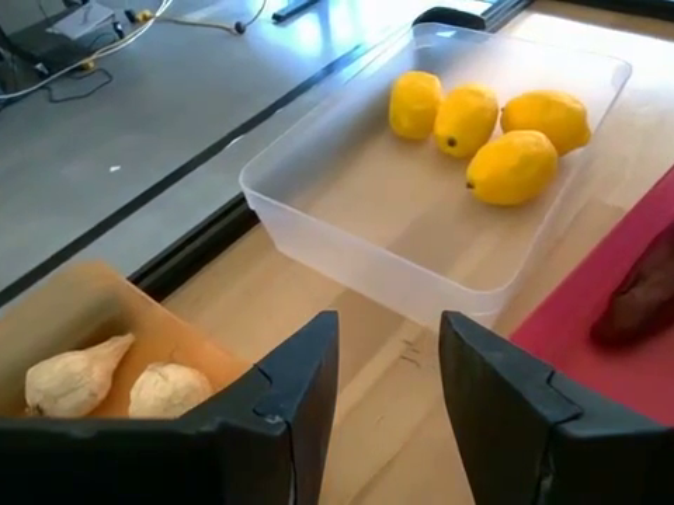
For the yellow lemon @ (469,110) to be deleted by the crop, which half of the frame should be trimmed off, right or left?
Right
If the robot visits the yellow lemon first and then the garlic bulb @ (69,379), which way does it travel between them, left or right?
Left
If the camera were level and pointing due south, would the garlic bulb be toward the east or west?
East
